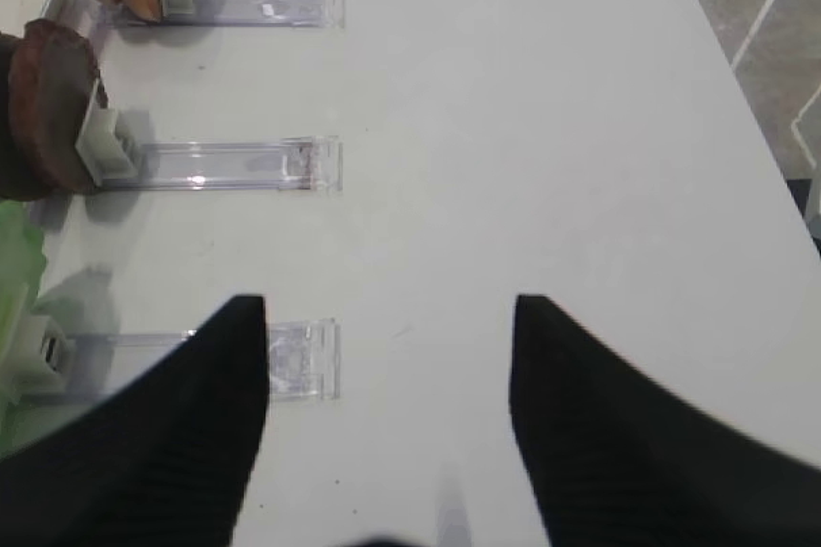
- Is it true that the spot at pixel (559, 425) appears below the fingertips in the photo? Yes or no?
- Yes.
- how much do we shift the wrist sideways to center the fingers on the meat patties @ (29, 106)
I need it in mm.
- Something like 144 mm left.
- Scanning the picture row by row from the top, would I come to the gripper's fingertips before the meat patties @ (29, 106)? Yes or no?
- No.
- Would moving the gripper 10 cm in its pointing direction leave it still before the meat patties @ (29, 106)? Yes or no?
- Yes.
